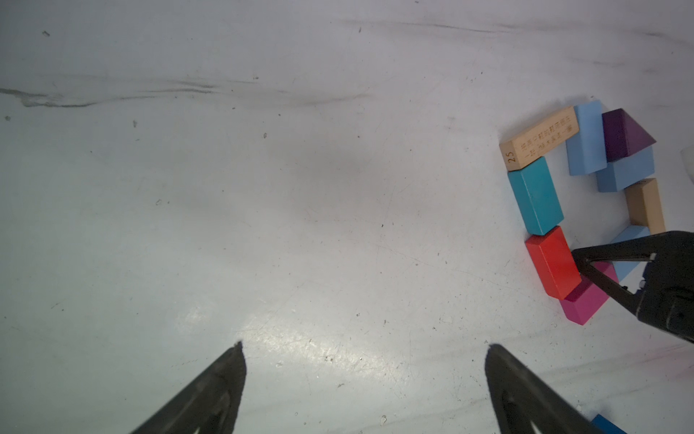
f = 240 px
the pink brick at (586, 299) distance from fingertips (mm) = 262
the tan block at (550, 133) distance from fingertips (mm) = 237
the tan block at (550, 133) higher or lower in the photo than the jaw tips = higher
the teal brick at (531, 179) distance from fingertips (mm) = 205
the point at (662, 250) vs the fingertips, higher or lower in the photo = higher
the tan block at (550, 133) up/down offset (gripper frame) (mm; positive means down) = -53
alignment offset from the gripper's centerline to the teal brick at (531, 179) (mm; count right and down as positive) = 152, -20
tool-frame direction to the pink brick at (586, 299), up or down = down
